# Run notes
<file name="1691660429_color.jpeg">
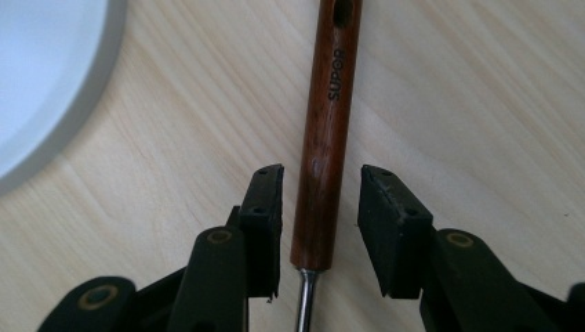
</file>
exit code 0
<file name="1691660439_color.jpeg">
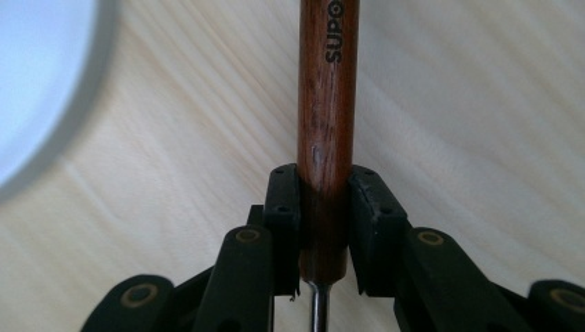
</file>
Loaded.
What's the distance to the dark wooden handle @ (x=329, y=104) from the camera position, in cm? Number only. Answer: 8.2
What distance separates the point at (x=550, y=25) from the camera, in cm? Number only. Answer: 12.3
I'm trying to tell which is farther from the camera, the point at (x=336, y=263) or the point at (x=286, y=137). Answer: point at (x=286, y=137)
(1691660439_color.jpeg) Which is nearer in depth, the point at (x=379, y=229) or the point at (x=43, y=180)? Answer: point at (x=379, y=229)
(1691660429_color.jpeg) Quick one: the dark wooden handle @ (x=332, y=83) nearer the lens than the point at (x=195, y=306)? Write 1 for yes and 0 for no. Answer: 0
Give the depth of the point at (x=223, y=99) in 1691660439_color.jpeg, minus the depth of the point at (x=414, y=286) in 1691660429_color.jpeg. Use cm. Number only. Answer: 5.6
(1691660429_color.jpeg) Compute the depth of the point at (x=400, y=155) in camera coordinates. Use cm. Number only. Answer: 13.7
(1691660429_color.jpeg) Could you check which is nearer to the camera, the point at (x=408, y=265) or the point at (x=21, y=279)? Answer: point at (x=408, y=265)
